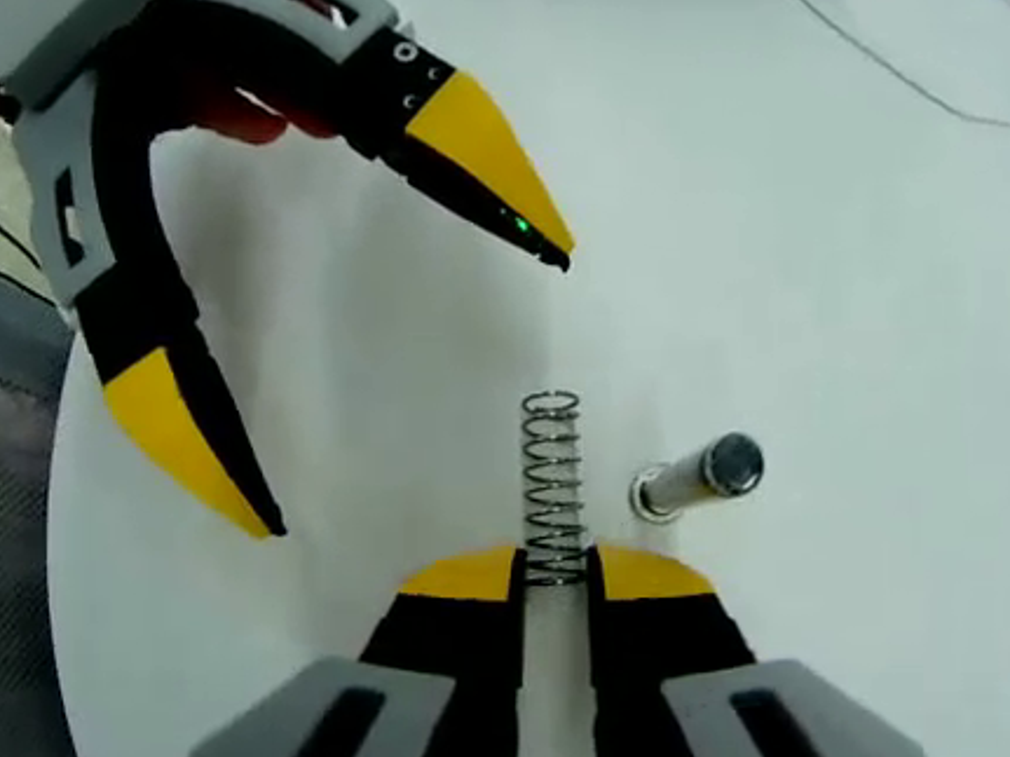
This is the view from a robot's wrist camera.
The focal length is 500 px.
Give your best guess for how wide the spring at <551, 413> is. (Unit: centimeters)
Somewhere near 1.5cm.

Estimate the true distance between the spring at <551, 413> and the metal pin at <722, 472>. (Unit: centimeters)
Roughly 6.8cm in a straight line.

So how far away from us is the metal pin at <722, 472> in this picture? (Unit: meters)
It's about 0.076m away.

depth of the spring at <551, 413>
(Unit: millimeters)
The spring at <551, 413> sits about 137mm away.

